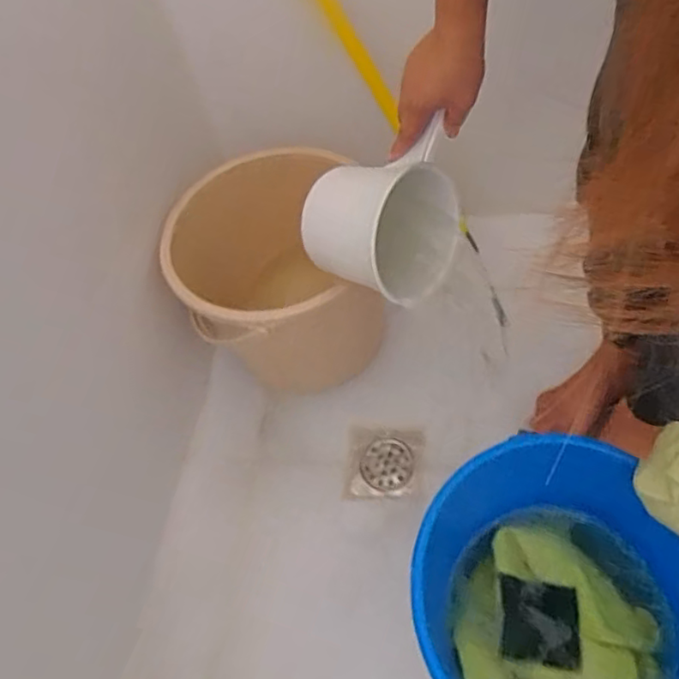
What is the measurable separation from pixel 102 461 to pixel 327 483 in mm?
289

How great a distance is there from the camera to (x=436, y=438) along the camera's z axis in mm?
876

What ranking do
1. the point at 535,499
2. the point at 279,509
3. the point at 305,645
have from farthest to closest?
the point at 279,509, the point at 305,645, the point at 535,499

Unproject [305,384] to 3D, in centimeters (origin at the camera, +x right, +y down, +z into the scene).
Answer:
(-5.0, 6.7, 96.4)

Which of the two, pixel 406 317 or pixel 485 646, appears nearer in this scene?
pixel 485 646

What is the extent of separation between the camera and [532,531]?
683 mm

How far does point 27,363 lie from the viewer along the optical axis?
2.295ft

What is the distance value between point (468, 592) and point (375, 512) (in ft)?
0.67

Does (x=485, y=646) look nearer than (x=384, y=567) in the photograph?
Yes

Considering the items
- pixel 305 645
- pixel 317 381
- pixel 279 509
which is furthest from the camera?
pixel 317 381

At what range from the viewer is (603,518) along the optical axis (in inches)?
26.39

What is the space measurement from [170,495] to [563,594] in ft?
1.72

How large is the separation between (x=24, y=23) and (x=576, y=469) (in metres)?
0.73

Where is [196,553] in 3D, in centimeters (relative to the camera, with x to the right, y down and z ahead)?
(-18.4, 27.7, 85.3)

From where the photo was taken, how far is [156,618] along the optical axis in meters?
0.81

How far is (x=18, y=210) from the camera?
638 mm

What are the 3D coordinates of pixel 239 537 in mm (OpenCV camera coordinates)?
(-130, 260, 860)

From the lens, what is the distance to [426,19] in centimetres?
71.0

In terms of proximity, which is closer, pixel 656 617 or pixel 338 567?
pixel 656 617

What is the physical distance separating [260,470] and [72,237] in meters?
0.41

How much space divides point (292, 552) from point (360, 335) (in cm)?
32.4

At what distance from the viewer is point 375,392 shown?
925mm

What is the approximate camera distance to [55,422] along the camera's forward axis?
74.5 cm
